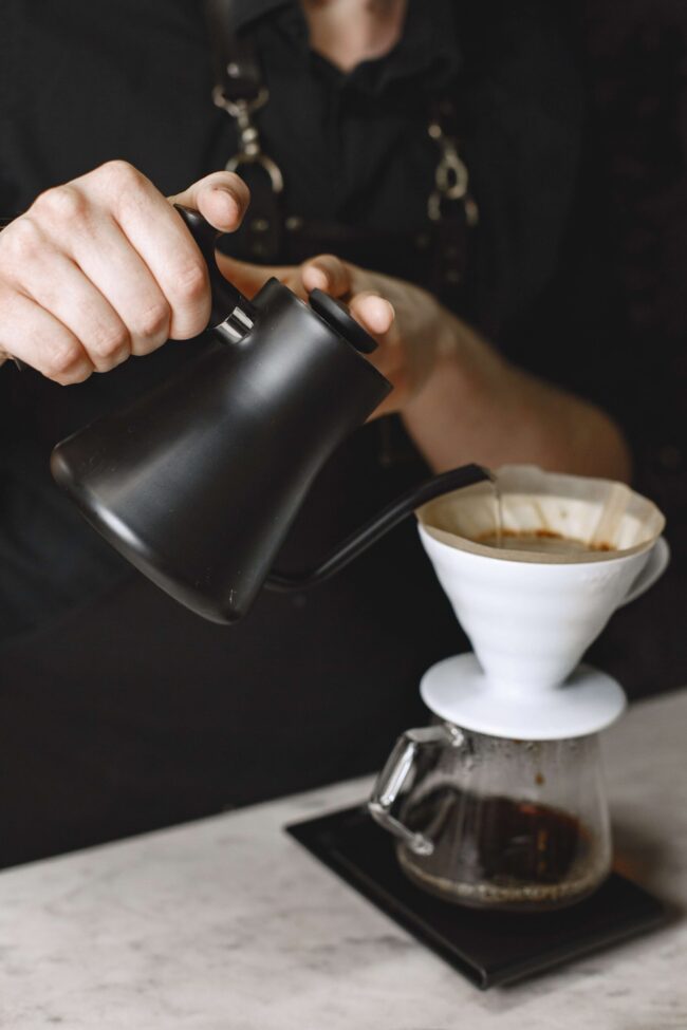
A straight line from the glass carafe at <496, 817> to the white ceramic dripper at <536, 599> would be one hundred nineteen millimetres long.
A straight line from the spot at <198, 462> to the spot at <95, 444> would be forty-four millimetres long.
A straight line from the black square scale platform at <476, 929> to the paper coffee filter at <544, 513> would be two hundred five millimetres long.
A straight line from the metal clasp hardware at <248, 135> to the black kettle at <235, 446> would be three hundred sixty-eight millimetres long.
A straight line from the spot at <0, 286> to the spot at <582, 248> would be five hundred seventy-seven millimetres long.
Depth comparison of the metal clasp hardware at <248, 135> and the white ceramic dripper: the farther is the metal clasp hardware.
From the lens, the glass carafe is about nine hundred five millimetres away.
